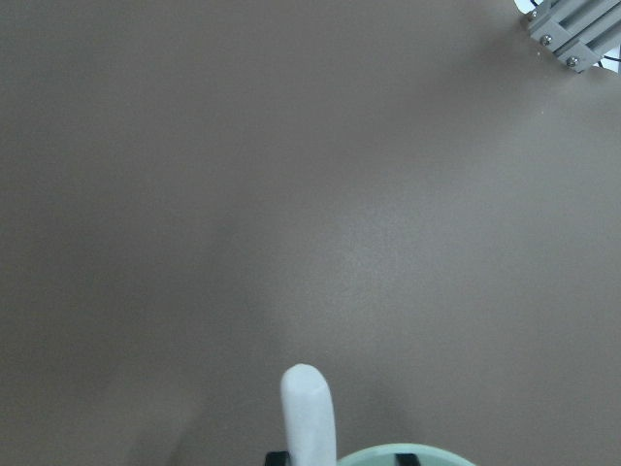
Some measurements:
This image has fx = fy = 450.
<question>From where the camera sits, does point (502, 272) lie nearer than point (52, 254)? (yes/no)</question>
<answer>No</answer>
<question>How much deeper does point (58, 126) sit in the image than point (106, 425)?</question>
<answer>About 3.0 cm</answer>
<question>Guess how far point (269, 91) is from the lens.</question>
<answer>About 26.5 cm</answer>
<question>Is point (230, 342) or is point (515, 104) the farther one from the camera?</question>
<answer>Point (515, 104)</answer>
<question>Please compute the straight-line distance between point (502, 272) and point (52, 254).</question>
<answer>About 25.6 cm</answer>
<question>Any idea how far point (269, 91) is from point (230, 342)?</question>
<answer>About 14.6 cm</answer>
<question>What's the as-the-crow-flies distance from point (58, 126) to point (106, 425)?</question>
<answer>About 13.5 cm</answer>
